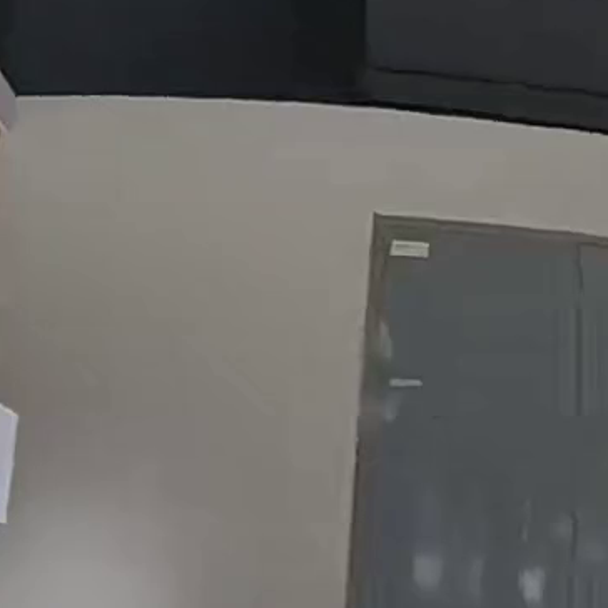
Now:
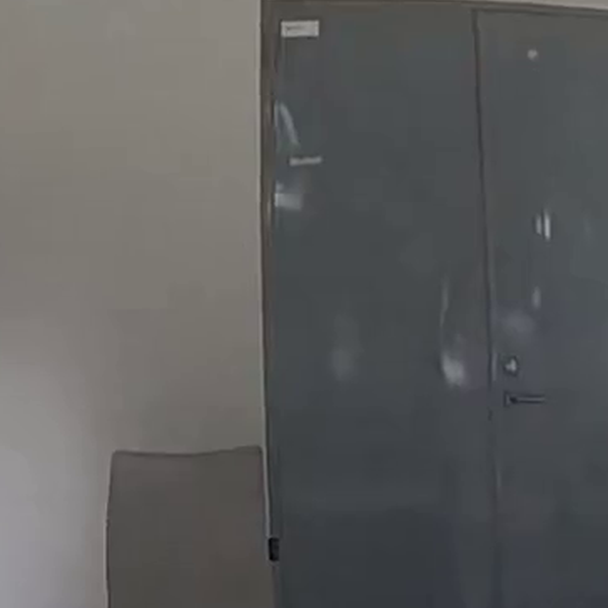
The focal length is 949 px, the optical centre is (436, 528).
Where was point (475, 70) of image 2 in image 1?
[578, 306]
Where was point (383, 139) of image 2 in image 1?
[483, 367]
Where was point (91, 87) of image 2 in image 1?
[201, 284]
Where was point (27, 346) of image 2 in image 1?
[112, 534]
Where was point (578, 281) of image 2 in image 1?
out of view
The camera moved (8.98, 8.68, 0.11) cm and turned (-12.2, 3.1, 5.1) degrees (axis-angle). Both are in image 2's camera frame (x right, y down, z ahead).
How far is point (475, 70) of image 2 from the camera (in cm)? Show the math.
In image 1: (578, 306)
Lens distortion: too large to triangulate
Depth ≈ 290.0 cm
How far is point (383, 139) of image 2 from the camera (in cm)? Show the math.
In image 1: (483, 367)
Lens distortion: too large to triangulate
Depth ≈ 288.4 cm
